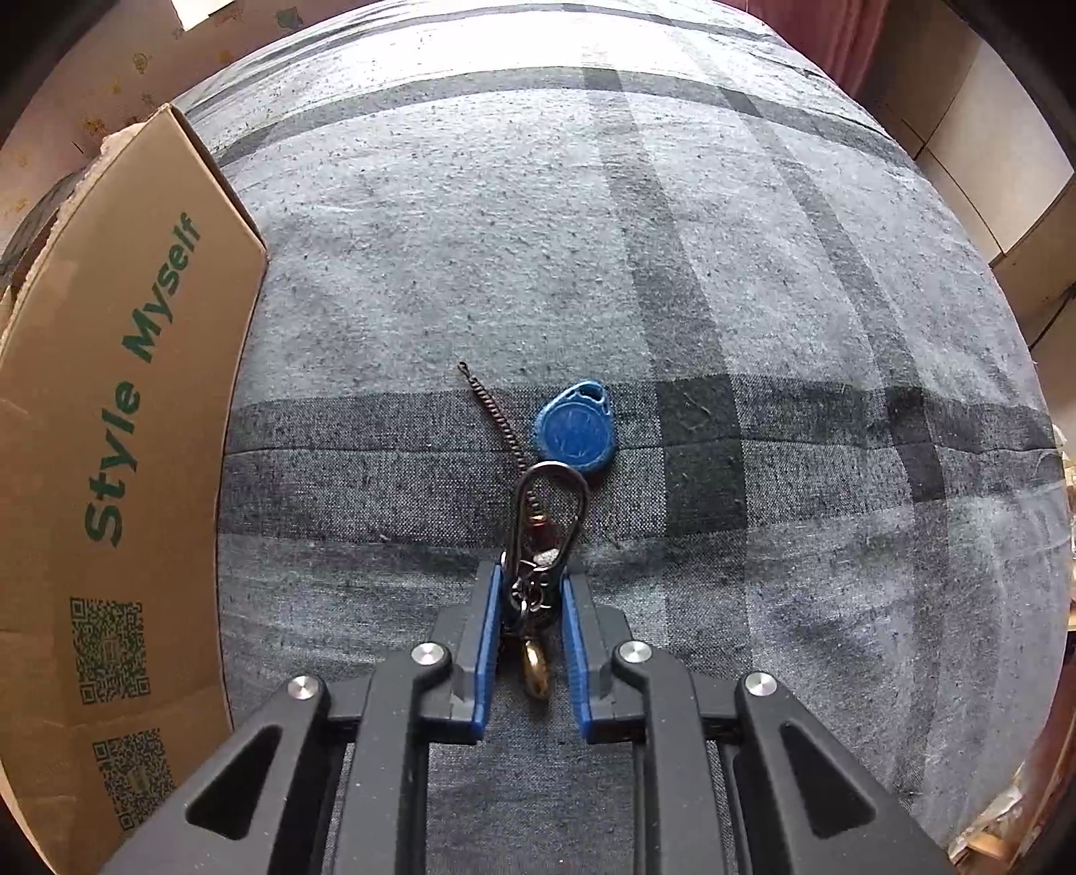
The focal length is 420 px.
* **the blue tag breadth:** 2.7 cm
